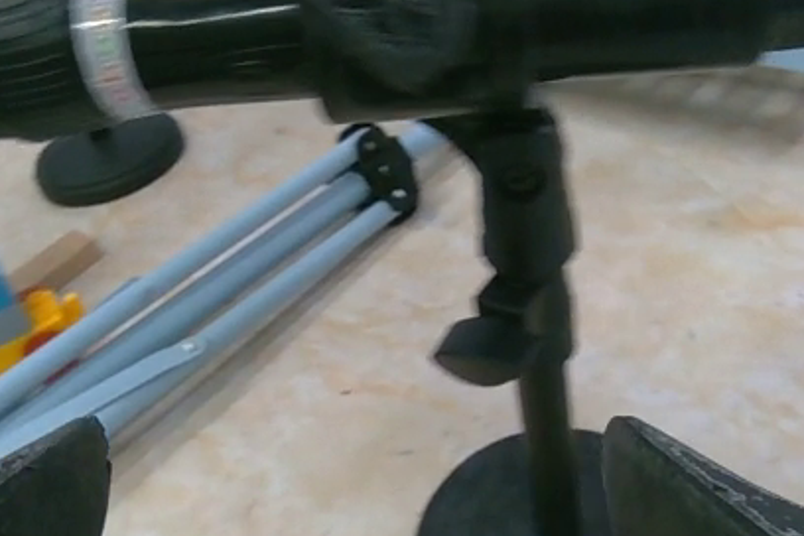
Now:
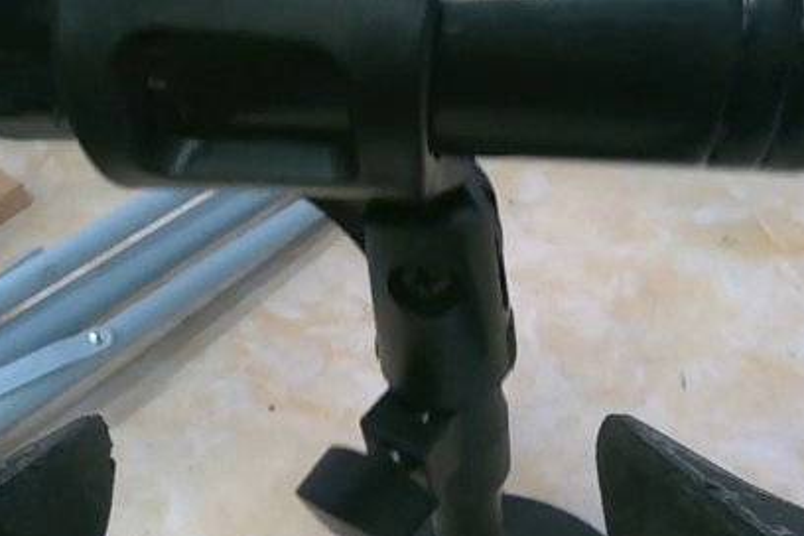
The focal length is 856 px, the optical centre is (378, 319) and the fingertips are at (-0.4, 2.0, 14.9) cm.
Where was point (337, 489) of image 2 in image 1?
[472, 341]
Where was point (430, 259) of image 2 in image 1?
[524, 160]
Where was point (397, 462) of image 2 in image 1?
[505, 318]
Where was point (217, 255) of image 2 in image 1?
[281, 276]
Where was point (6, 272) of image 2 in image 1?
[109, 299]
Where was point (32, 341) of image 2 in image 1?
[135, 355]
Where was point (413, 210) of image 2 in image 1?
[516, 121]
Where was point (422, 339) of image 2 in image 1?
[517, 224]
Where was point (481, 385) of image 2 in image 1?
[558, 262]
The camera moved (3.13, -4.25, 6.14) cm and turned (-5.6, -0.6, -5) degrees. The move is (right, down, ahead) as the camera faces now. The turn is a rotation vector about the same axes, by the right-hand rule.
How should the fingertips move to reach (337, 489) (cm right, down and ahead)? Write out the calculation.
In image 1: (472, 341)
Lens distortion: small
With the camera's turn undone = (472, 341) rotated by (5.6, 0.6, 5) degrees = (483, 266)
Shift in y = 266 - 489 = -223 px
Pixels from centre = 266 - 319 = -53 px
Depth = (focal length · move down - pixels from centre · move ahead) / shift = (856 · (-4.25) - (-53) · 6.14) / (-223) = (-3638 - (-325.42)) / (-223) = -3312.58 / (-223) = 14.9 cm
Right of the camera = (x - centre x) · depth / focal length = (337 - 378) · 14.9 / 856 = -0.7 cm
Down from the camera = (y - centre y) · depth / focal length = (489 - 319) · 14.9 / 856 = 3.0 cm
From the fingertips = (right, down, depth) - fingertips = (-0.7, 3.0, 14.9) - (-0.4, 2.0, 14.9) = (-0.3, 1.0, 0.0) cm
Between the fingers? yes
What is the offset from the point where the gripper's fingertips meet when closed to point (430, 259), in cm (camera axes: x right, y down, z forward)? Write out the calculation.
In image 1: (524, 160)
Lens distortion: small
With the camera's turn undone = (524, 160) rotated by (5.6, 0.6, 5) degrees = (554, 85)
Shift in y = 85 - 259 = -174 px
Pixels from centre = 85 - 319 = -234 px
Depth = (focal length · move down - pixels from centre · move ahead) / shift = (856 · (-4.25) - (-234) · 6.14) / (-174) = (-3638 - (-1436.76)) / (-174) = -2201.24 / (-174) = 12.7 cm
Right of the camera = (x - centre x) · depth / focal length = (430 - 378) · 12.7 / 856 = 0.8 cm
Down from the camera = (y - centre y) · depth / focal length = (259 - 319) · 12.7 / 856 = -0.9 cm
From the fingertips = (right, down, depth) - fingertips = (0.8, -0.9, 12.7) - (-0.4, 2.0, 14.9) = (1.2, -2.9, -2.2) cm
Between the fingers? no
